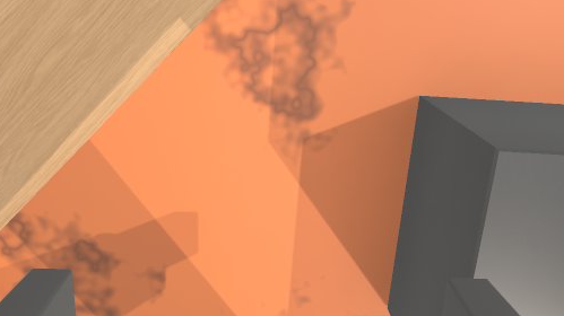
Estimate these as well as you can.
To center on the box near column 512, row 226, the arm must translate right.
To center on pixel column 409, row 137, the arm must translate right.
Only counting the approach direction, the box near column 512, row 226 is forward of the fingertip plane by 3.2 cm.
In the gripper's forward direction, the gap from the tips to pixel column 409, row 137 measures 9.7 cm.
Aligning the fingers with pixel column 409, row 137, as seen in the wrist camera, takes a vertical move of 1.0 cm up.
In the end effector frame, the vertical misalignment between the approach axis and the box near column 512, row 226 is 0.4 cm up.
